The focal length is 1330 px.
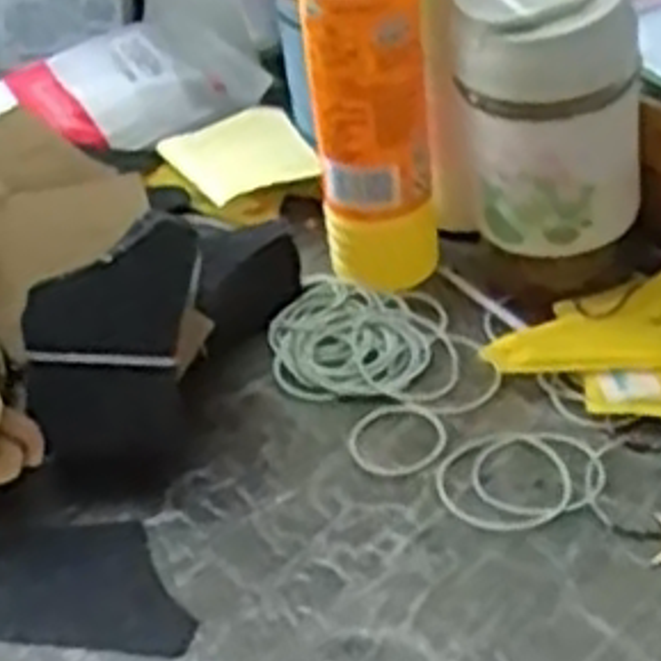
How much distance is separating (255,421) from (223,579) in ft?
0.30

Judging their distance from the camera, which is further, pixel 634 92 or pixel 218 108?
pixel 218 108

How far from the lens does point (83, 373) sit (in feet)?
1.85

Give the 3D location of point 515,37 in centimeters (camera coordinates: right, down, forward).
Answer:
(7.6, -12.0, 53.7)

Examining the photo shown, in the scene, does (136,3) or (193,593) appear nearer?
(193,593)

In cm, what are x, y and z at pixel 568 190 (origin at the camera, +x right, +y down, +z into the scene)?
(10.5, -6.2, 58.1)

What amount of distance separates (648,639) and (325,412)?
181mm

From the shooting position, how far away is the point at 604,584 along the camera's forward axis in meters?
0.51

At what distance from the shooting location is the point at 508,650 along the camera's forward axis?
486 mm

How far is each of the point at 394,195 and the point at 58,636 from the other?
25.1cm

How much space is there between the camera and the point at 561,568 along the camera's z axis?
1.689ft

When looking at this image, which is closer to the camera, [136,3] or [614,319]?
[614,319]

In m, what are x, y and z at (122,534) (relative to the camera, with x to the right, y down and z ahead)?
(-0.084, 0.082, 0.551)

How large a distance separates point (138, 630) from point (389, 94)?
25.1cm

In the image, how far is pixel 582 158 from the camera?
1.884ft

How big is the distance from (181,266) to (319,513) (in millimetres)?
118

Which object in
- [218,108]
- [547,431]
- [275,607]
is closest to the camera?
[275,607]

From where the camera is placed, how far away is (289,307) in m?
0.65

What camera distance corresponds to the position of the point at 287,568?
0.53 meters

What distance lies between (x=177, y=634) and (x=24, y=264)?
0.639 ft

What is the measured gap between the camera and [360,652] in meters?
0.49

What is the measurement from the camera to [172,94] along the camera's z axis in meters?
0.78

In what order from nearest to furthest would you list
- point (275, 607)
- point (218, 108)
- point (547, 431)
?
point (275, 607)
point (547, 431)
point (218, 108)
